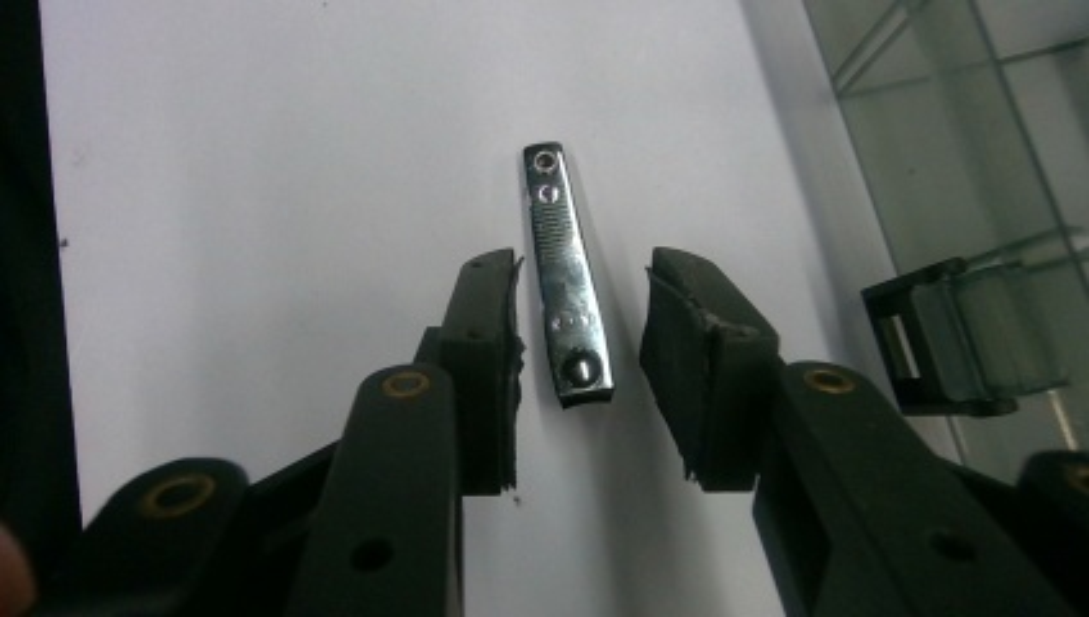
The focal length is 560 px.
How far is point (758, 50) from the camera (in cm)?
13.1
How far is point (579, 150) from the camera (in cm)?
12.8
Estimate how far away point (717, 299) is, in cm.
8.1
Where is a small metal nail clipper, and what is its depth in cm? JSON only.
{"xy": [568, 276], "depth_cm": 11.5}
